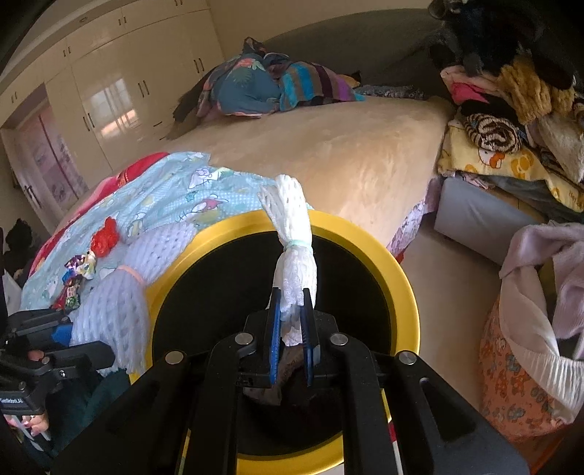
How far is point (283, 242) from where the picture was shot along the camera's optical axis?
0.563 ft

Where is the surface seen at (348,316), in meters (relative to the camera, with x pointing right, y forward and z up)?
(0.053, 0.192, -0.070)

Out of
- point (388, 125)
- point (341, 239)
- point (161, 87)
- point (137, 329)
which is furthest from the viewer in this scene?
point (161, 87)

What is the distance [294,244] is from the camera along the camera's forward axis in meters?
0.161

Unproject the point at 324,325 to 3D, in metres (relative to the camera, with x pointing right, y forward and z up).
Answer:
(0.014, 0.089, -0.036)

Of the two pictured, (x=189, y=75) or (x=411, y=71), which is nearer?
(x=411, y=71)

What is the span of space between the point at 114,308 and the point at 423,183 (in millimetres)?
760

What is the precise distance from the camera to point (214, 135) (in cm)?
94.0

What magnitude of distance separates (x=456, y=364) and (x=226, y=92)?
1359 mm

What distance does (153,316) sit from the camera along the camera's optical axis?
0.197 metres

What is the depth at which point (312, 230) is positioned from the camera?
243mm

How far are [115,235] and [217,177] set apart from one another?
0.243m

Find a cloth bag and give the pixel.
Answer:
(522, 365)

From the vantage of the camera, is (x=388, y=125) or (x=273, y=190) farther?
(x=388, y=125)

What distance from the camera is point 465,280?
0.584m

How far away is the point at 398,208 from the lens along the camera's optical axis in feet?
1.777

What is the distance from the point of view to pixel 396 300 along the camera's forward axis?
0.158 m

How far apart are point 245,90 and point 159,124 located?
2.075m
